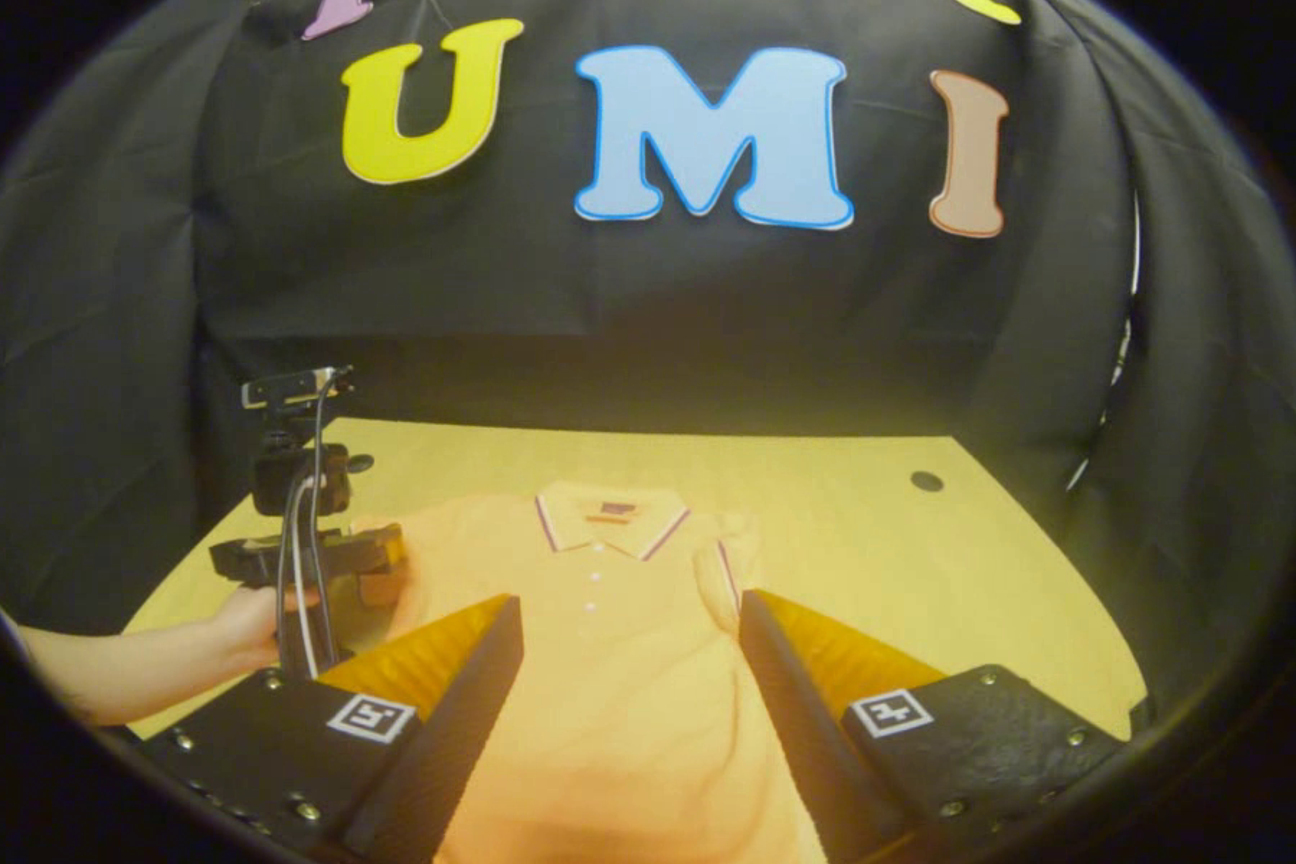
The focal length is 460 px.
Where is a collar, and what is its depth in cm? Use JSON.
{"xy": [611, 522], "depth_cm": 49.0}
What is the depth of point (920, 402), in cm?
63.7
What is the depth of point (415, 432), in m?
0.665
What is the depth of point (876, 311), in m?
0.566
